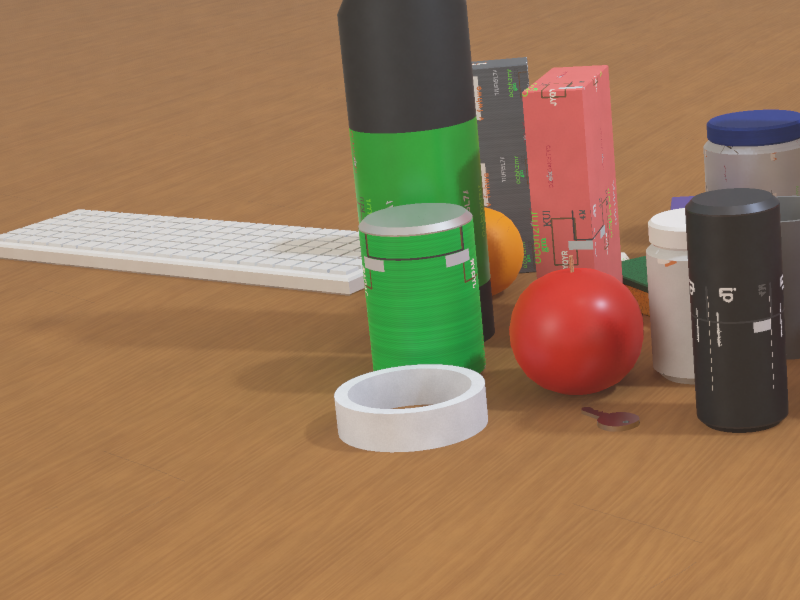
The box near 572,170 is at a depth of 1.21 metres.
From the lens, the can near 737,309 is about 1.03 metres away.
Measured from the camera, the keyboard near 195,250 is 1.56 metres away.
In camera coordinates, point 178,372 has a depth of 1.28 metres.
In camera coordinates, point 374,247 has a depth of 1.17 metres.
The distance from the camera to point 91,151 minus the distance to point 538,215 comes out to 0.95 metres.
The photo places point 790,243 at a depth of 1.15 metres.
